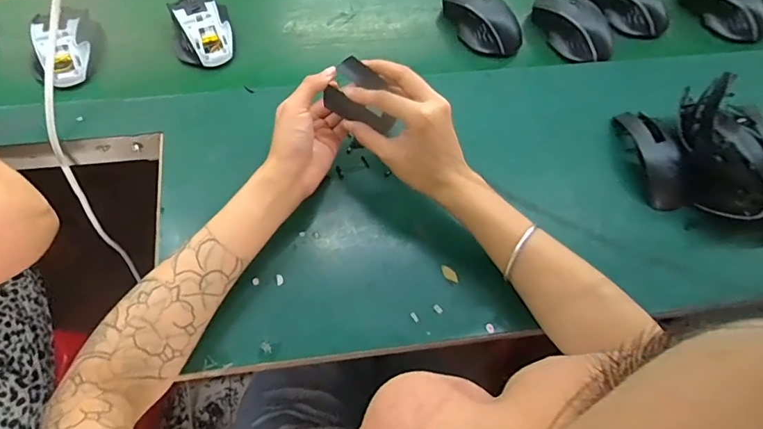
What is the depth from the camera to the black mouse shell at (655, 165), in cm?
49.6
